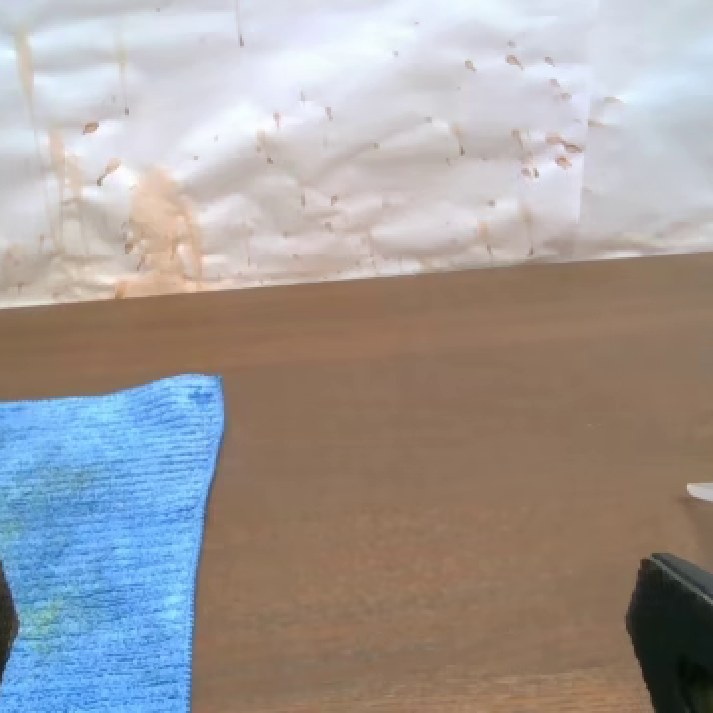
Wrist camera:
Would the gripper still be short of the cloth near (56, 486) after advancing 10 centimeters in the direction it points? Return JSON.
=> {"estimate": true}
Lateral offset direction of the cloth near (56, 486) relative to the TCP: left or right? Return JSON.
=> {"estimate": "left"}
